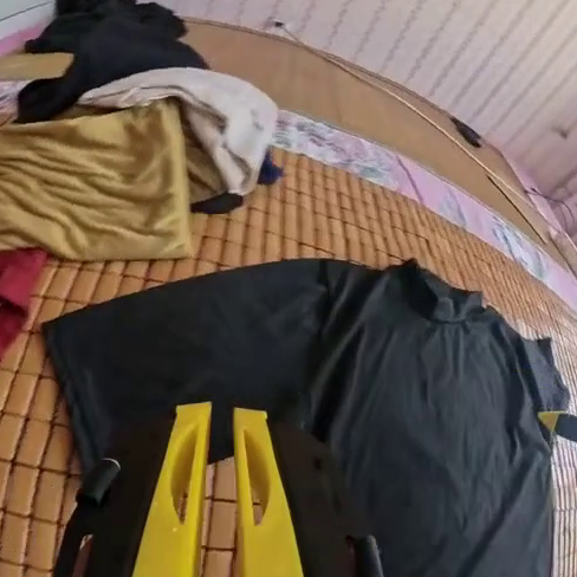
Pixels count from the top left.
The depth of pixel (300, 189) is 54 cm.
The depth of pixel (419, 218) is 64 cm.
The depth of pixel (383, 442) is 32 cm.
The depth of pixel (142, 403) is 25 cm.
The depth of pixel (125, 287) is 32 cm.
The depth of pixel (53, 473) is 19 cm.
